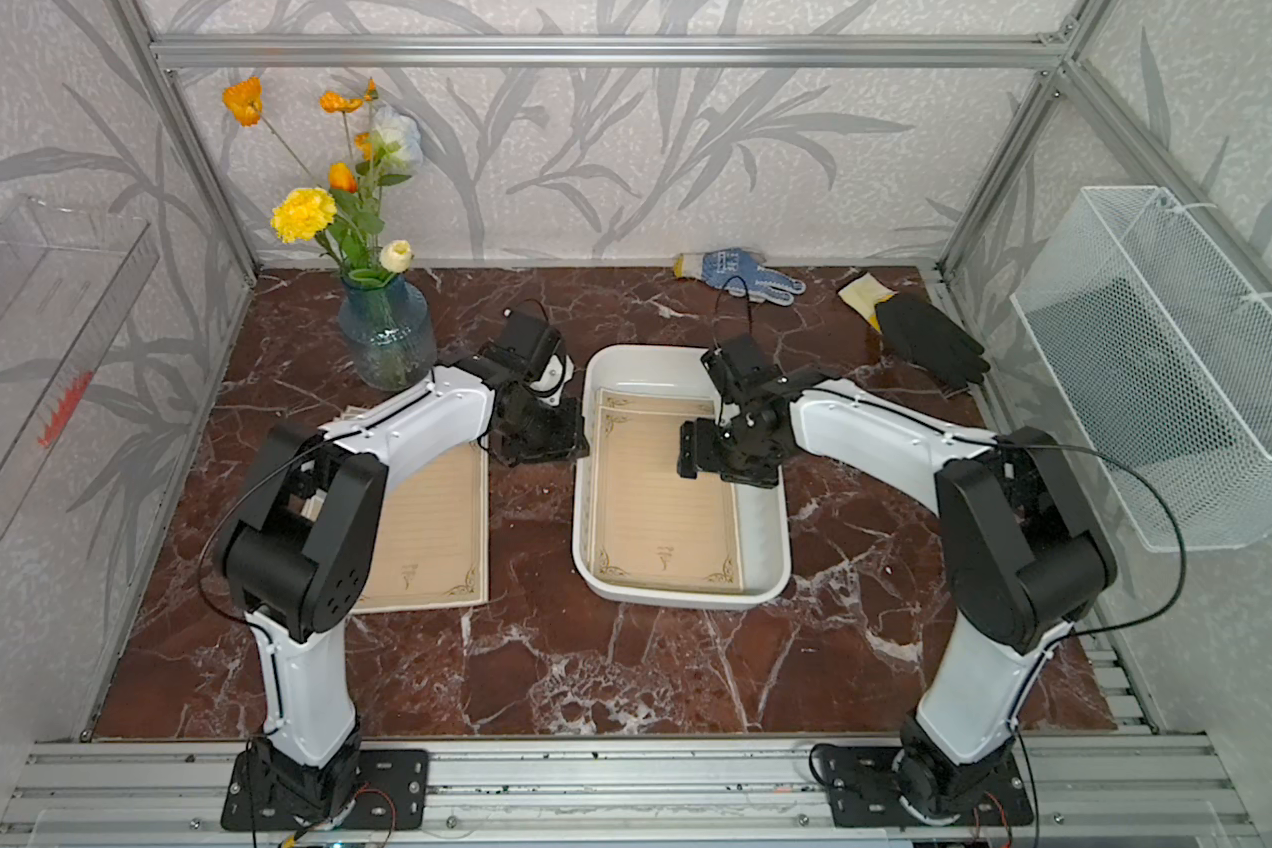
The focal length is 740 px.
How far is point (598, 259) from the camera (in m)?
1.269
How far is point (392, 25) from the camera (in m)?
0.955
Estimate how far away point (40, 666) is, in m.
0.798
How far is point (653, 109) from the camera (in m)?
1.059
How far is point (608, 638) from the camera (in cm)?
85.3
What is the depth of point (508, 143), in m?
1.098
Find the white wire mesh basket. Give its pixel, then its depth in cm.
(1248, 447), 59.8 cm
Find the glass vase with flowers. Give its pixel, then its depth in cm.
(390, 336), 99.8 cm
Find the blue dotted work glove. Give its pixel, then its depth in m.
(727, 269), 1.203 m
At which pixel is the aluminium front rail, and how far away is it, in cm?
(56, 792), 76.6 cm
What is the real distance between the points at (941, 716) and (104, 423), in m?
0.957
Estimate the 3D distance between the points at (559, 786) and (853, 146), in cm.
93.4
